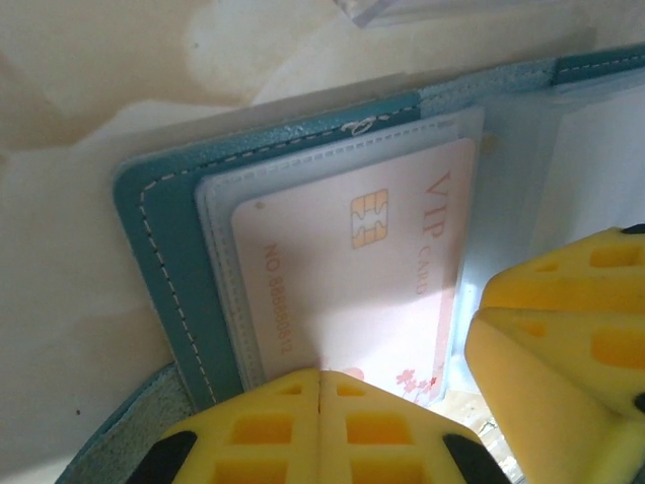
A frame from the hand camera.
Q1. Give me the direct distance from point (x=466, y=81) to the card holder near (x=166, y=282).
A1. 7.1 cm

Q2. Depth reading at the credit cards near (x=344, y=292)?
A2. 8.3 cm

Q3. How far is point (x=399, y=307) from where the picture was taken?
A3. 9.5 cm

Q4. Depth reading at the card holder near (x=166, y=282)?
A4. 6.6 cm

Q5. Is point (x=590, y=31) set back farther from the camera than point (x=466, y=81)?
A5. yes

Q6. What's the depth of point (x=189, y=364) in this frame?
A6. 7.5 cm

